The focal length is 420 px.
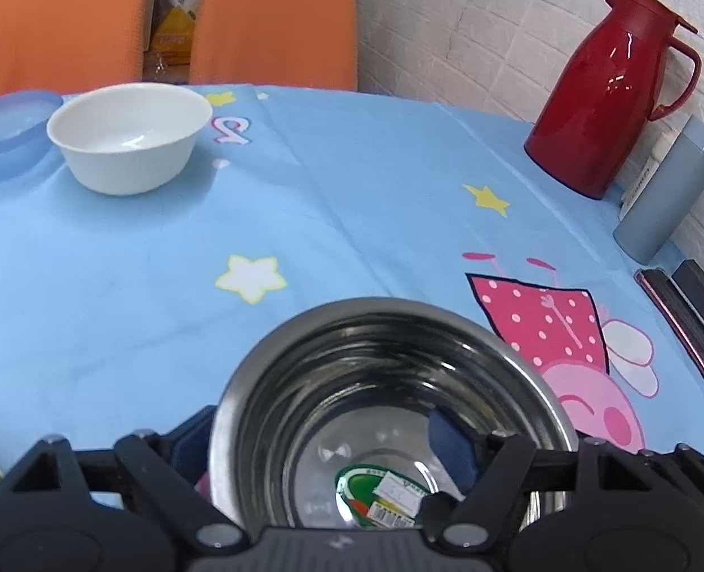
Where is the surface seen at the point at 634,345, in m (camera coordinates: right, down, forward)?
(0.237, 0.046, 0.292)

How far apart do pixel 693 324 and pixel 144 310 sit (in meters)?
0.503

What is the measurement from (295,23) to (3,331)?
85.4 cm

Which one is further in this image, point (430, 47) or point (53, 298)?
point (430, 47)

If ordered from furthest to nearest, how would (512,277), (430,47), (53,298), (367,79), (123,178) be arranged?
(367,79) → (430,47) → (512,277) → (123,178) → (53,298)

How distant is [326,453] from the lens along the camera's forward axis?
0.539 ft

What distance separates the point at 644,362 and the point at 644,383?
0.086 feet

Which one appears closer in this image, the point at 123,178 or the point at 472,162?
the point at 123,178

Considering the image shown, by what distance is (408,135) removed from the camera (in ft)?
1.419

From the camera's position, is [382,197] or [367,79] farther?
[367,79]

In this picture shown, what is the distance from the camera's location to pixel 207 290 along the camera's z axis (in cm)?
21.4

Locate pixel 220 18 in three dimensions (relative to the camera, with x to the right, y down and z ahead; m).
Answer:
(-0.261, -0.542, 0.693)

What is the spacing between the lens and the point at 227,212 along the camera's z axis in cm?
26.2

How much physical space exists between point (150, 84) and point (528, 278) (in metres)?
0.331

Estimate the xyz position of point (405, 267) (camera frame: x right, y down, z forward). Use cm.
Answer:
(3.5, -1.2, 27.1)

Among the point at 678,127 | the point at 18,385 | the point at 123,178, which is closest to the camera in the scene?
the point at 18,385

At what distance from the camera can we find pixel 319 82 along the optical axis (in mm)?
865

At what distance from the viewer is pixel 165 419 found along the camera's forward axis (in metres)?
0.159

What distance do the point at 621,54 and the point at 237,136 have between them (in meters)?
0.460

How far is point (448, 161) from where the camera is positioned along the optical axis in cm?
41.7

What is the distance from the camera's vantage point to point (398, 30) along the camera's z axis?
0.935 meters

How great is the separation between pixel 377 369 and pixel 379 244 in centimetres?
12.7

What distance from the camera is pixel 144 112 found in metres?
0.279
